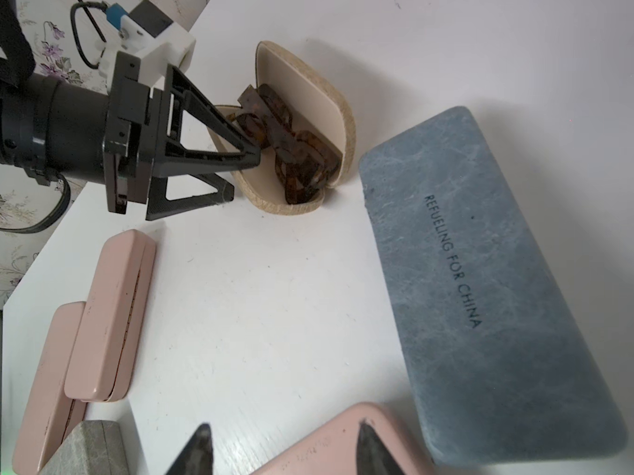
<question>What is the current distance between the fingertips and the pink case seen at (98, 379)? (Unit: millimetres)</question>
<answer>That's about 255 millimetres.</answer>
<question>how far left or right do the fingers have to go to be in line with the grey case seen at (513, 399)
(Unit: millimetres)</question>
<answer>My estimate is 91 millimetres right.</answer>
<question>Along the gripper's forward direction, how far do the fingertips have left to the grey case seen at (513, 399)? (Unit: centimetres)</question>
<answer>Approximately 2.4 centimetres.</answer>
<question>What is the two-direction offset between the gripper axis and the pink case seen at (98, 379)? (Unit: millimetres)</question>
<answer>Shift 162 millimetres left and 129 millimetres down.</answer>
